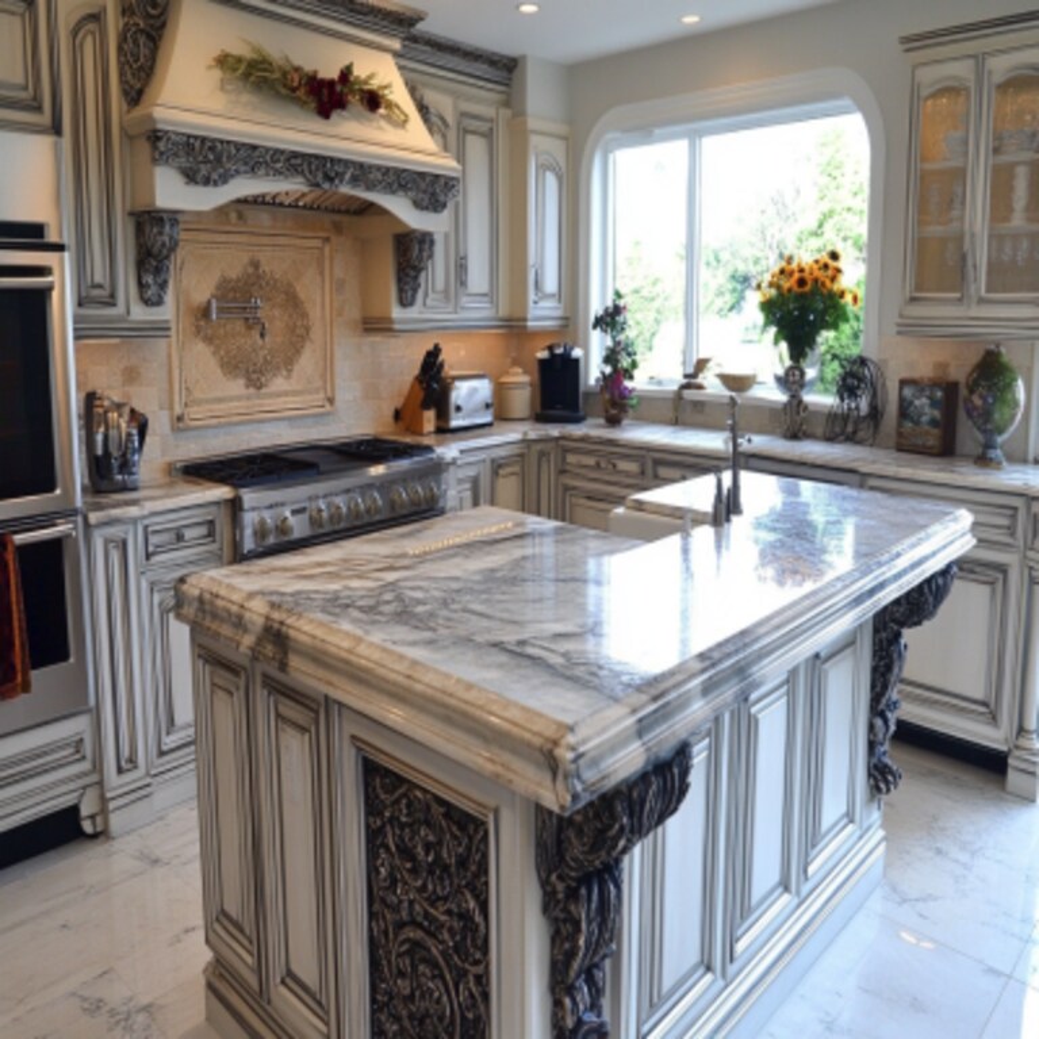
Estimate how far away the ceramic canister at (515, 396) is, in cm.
525.0
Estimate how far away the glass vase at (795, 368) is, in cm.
462.5
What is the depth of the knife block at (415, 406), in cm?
472.7
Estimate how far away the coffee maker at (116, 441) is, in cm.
337.9
